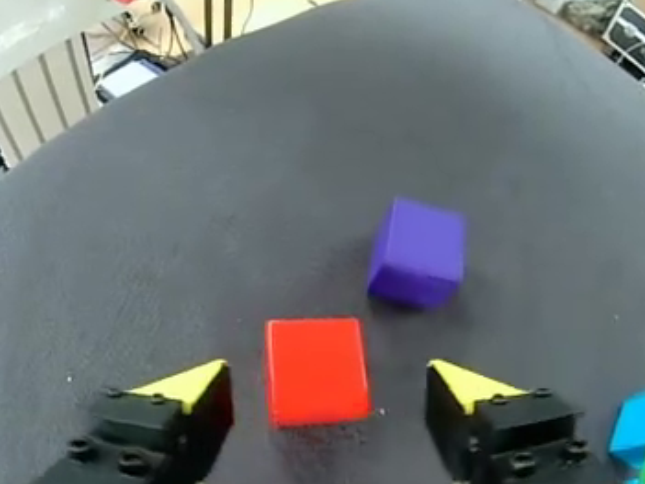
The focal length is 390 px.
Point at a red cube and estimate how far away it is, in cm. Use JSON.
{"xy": [316, 370], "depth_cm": 10.8}
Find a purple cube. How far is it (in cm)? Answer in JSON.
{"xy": [418, 260], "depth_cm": 13.5}
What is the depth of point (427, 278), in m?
0.137
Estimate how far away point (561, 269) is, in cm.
18.1
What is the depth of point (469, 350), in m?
0.149
